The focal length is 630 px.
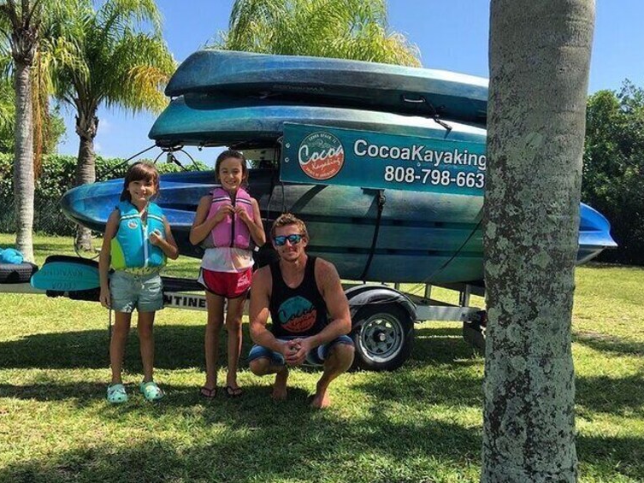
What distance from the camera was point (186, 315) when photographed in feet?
26.2

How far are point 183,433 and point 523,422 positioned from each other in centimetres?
224

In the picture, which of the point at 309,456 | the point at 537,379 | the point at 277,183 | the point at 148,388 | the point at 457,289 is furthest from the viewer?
the point at 457,289

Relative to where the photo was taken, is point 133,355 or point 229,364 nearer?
point 229,364

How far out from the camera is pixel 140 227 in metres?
4.35

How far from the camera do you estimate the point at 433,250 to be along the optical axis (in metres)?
5.99

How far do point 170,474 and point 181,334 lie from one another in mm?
3587

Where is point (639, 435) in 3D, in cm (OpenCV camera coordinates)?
(207, 126, 414)

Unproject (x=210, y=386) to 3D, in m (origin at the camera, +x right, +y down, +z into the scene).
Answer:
(-0.79, 1.03, 4.47)

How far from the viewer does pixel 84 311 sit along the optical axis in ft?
25.4

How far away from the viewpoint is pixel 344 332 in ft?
13.3

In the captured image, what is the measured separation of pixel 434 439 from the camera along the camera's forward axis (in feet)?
12.8

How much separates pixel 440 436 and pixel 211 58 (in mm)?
3727

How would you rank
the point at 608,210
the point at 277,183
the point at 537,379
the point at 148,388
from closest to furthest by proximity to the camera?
the point at 537,379, the point at 148,388, the point at 277,183, the point at 608,210

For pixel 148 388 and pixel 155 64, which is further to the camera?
pixel 155 64

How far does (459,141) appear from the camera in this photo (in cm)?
560

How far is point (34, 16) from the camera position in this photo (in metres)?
11.9

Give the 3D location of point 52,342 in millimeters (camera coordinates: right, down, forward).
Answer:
(-2559, 959, 6001)

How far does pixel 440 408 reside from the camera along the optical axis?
4.55m

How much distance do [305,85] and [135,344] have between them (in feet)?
9.58

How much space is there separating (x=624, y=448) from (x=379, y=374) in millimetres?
2013

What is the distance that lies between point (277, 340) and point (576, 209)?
2.24 metres

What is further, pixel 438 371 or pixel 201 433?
pixel 438 371
